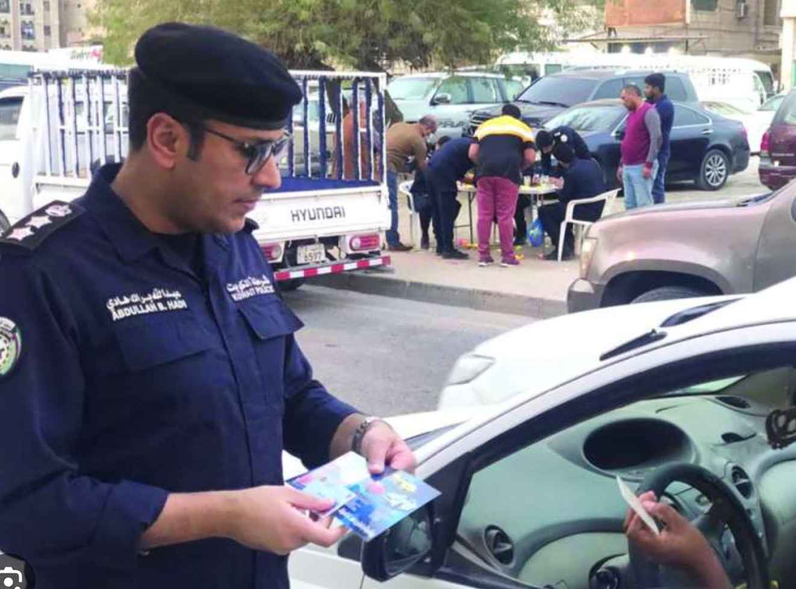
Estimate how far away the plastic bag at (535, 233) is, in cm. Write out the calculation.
Opposite edges: (536, 216), (535, 247)
Physical size ≈ 34.2 cm
Size in pixels = sqrt((536 - 535)^2 + (247 - 216)^2) = 31 px
Focal length ≈ 1160 px
Distance = focal length * physical size / size in pixels = 1160 * 34.2 / 31 = 1279.7 cm
